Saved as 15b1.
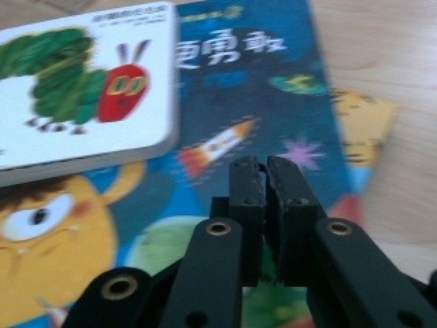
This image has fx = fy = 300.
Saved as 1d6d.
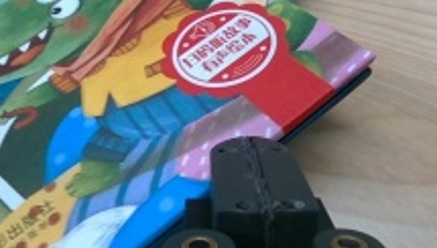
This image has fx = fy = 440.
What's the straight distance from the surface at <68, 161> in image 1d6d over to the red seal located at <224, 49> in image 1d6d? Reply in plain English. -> The direct distance between the surface at <68, 161> in image 1d6d and the red seal located at <224, 49> in image 1d6d works out to 5.2 centimetres.
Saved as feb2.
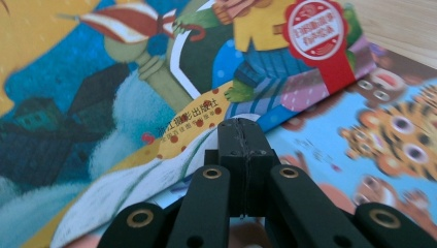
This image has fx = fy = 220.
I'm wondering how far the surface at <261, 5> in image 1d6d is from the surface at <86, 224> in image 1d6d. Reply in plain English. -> A straight line from the surface at <86, 224> in image 1d6d to the surface at <261, 5> in image 1d6d would be 8.4 centimetres long.
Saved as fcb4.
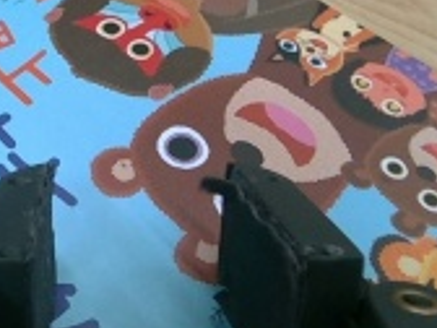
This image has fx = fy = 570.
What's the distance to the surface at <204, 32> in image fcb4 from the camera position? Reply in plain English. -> The range from the camera to the surface at <204, 32> in image fcb4 is 15.1 centimetres.
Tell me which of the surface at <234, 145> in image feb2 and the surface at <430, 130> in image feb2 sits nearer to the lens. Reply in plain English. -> Out of the surface at <234, 145> in image feb2 and the surface at <430, 130> in image feb2, closest to the camera is the surface at <234, 145> in image feb2.
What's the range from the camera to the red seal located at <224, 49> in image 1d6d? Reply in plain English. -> From where the picture was taken, the red seal located at <224, 49> in image 1d6d is about 12.6 centimetres away.
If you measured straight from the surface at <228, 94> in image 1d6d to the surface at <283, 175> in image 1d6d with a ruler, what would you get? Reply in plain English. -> Measured point to point, the surface at <228, 94> in image 1d6d and the surface at <283, 175> in image 1d6d are 3.6 centimetres apart.
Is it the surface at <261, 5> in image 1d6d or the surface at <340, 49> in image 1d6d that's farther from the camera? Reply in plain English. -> Ranking the surface at <261, 5> in image 1d6d and the surface at <340, 49> in image 1d6d by depth, the farther comes out as the surface at <261, 5> in image 1d6d.
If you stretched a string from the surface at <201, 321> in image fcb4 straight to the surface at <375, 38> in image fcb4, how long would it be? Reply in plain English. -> The segment joining the surface at <201, 321> in image fcb4 and the surface at <375, 38> in image fcb4 has a length of 9.2 centimetres.
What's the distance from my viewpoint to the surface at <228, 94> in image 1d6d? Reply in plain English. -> From the look of it, the surface at <228, 94> in image 1d6d is 11.2 centimetres from the camera.
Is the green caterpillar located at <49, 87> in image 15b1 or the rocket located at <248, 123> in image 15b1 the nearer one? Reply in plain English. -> Checking the green caterpillar located at <49, 87> in image 15b1 against the rocket located at <248, 123> in image 15b1, the one with less depth is the rocket.
